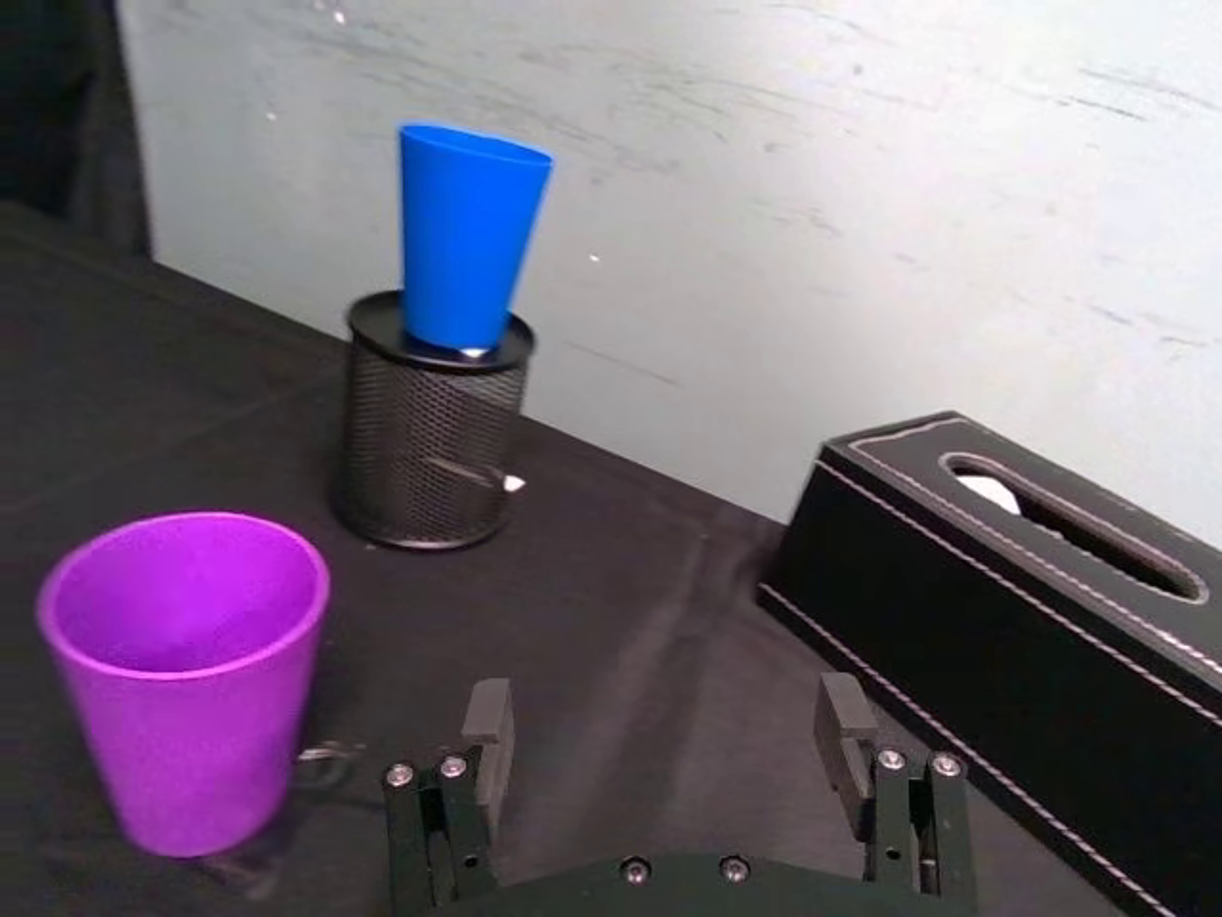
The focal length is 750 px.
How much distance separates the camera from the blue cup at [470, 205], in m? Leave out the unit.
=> 0.287
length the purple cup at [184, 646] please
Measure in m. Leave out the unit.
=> 0.091
